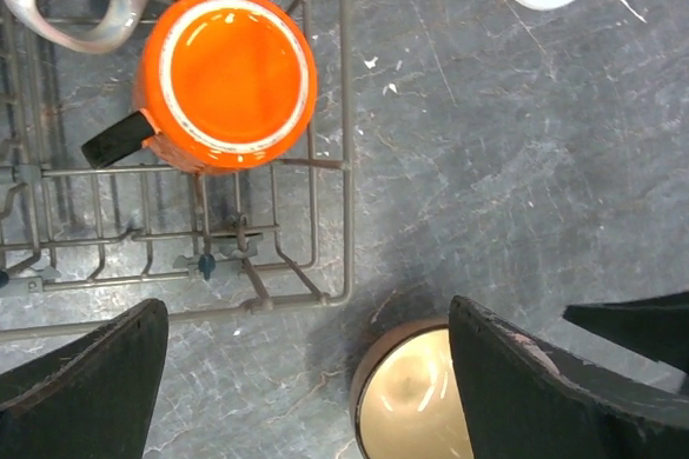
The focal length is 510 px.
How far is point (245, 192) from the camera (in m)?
0.375
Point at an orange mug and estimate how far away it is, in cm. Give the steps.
Location: (226, 75)
Edges: (141, 59), (290, 148)
Apparent size = √((290 − 141)² + (148 − 59)²) = 174 px
Actual size ≈ 7.7 cm
Depth = focal length × actual size ÷ apparent size = 510 × 7.7 ÷ 174 = 22.6 cm
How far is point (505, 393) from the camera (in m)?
0.104
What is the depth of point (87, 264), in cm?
35.7
